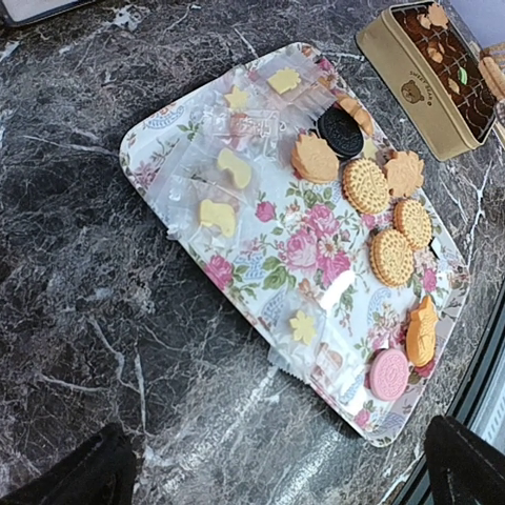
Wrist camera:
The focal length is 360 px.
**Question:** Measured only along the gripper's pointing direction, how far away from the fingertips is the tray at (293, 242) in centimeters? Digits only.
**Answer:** 17.1

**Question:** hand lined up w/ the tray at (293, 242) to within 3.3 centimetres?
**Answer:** yep

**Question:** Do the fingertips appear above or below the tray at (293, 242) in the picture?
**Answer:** below

